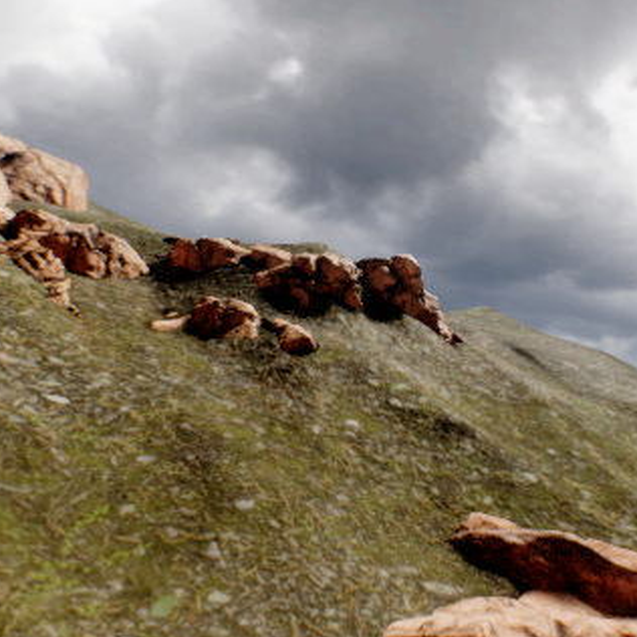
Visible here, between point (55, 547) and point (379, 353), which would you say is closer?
point (55, 547)

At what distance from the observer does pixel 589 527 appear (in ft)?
148

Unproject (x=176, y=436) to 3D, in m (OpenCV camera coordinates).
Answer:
(-8.83, 7.59, 44.96)

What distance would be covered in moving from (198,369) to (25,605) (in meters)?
26.3

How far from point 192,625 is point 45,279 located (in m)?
37.7

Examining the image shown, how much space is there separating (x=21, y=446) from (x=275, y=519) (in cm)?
1469

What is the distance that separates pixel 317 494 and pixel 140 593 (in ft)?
42.0

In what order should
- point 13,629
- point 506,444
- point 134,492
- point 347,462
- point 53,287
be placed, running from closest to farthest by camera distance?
1. point 13,629
2. point 134,492
3. point 347,462
4. point 506,444
5. point 53,287

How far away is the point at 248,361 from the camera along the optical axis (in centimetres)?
5744

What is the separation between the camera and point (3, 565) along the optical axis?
31638 mm

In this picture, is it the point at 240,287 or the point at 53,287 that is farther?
the point at 240,287

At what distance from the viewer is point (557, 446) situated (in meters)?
56.3

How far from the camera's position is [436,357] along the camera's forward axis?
68.8 metres

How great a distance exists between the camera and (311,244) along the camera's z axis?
248 feet

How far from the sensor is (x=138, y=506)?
37.6 m

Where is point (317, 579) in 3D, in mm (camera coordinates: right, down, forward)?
(273, 13313, 34600)

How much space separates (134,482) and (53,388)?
11152 millimetres

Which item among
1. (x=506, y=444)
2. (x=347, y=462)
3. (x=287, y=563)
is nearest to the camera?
(x=287, y=563)

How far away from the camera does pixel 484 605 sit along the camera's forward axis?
113 ft

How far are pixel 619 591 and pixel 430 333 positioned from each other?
38.6 metres

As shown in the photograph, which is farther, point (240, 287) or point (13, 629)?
point (240, 287)

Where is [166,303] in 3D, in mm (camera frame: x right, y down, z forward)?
(-14316, -1653, 66681)

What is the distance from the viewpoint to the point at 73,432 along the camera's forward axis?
141 feet
